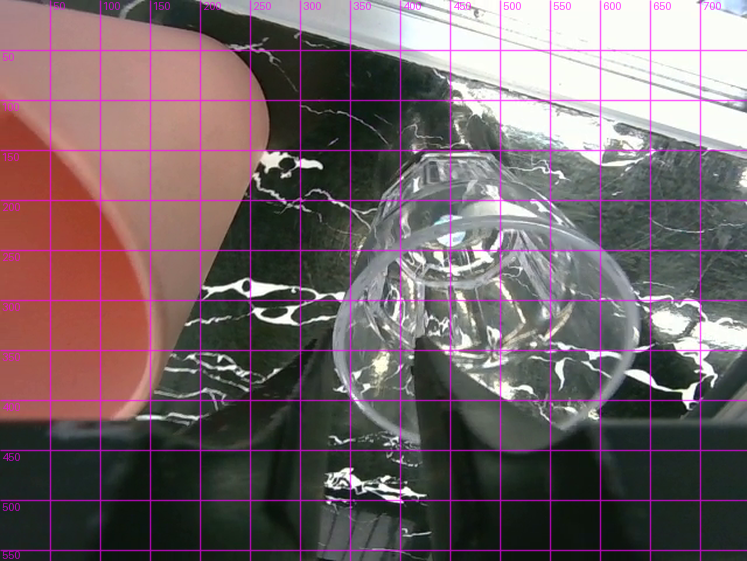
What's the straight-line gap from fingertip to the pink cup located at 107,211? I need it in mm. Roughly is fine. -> 97 millimeters
